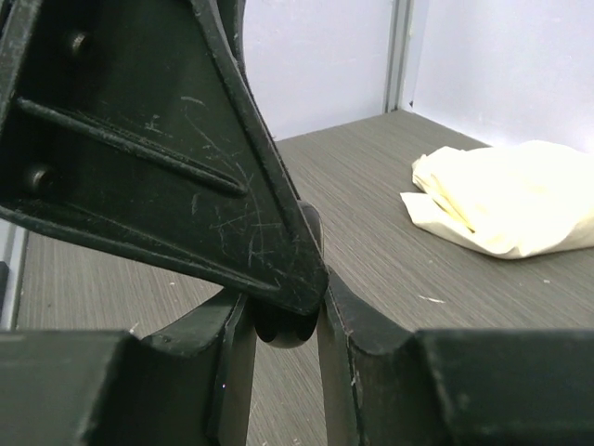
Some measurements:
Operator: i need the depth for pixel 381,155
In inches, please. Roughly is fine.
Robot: 24 inches.
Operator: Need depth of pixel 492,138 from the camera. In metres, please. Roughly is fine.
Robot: 0.64 metres.
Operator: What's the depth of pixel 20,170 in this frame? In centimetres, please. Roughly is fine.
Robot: 8 centimetres.
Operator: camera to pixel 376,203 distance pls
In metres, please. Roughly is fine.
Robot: 0.49 metres.
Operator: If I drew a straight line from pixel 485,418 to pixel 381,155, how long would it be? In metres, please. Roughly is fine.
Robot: 0.60 metres.
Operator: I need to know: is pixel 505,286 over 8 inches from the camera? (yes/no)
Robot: Yes.
